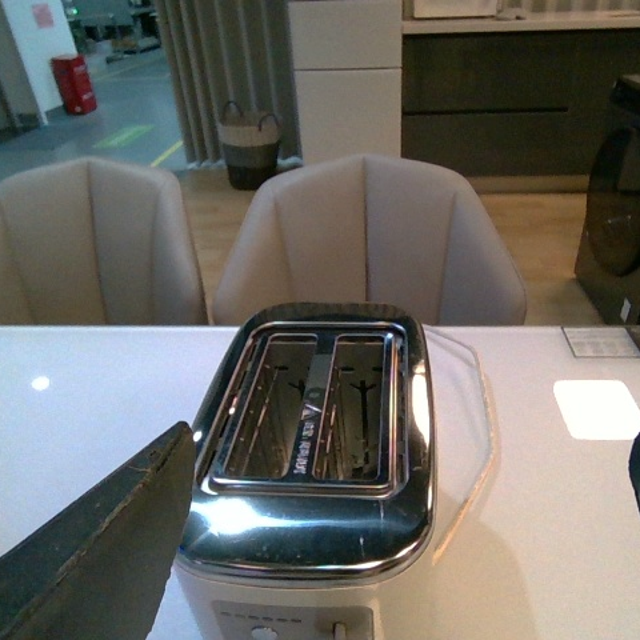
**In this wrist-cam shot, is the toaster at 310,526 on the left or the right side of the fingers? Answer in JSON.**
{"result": "left"}

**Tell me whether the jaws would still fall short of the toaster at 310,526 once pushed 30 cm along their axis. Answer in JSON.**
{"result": false}

